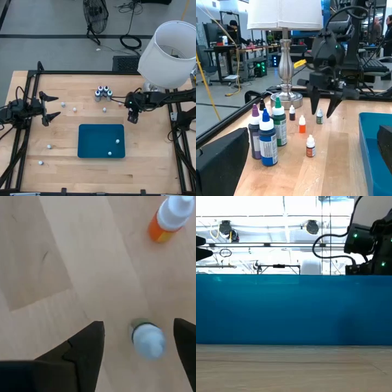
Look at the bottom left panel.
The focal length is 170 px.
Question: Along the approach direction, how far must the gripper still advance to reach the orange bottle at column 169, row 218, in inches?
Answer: around 0.5in

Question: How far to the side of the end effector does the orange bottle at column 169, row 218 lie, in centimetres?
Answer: 1.5cm to the right

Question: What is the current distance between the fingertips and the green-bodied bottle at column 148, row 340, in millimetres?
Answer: around 15mm

